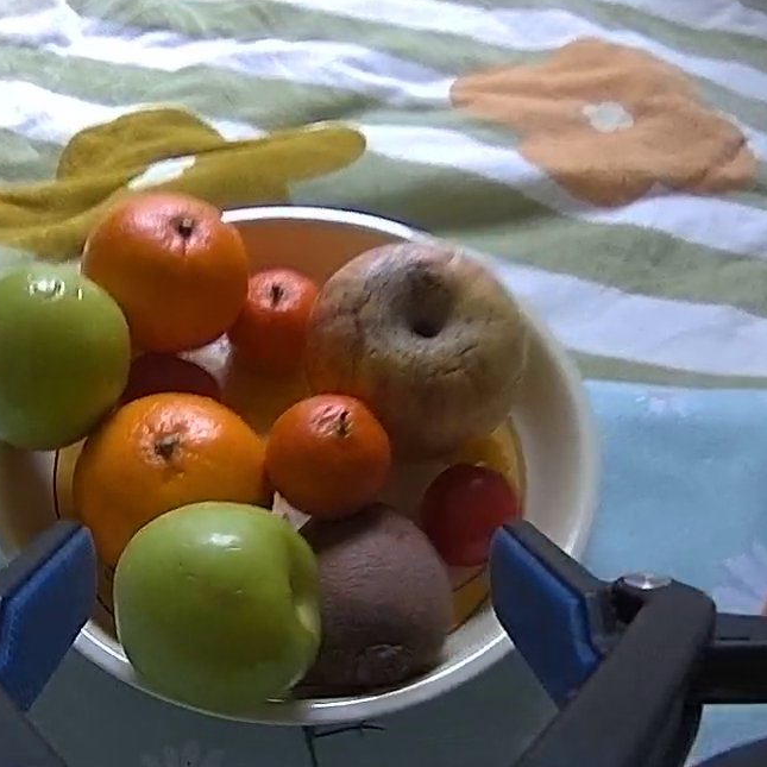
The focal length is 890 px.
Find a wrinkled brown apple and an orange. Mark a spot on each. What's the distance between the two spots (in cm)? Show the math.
Wrinkled brown apple: pixel (419, 344), depth ≈ 27.0 cm
Orange: pixel (164, 272), depth ≈ 28.5 cm
Difference across the image ≈ 8.3 cm
Depth difference = 28.5 - 27.0 = 1.5 cm
Straight-line distance = sqrt(difference across the image^2 + depth difference^2) = sqrt(8.3^2 + 1.5^2) = 8.4 cm
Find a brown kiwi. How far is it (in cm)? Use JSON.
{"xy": [381, 593], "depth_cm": 22.8}
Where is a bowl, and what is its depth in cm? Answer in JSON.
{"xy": [571, 416], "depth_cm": 28.6}
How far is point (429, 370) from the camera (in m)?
0.26
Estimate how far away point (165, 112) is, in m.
0.76
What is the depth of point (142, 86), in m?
0.79
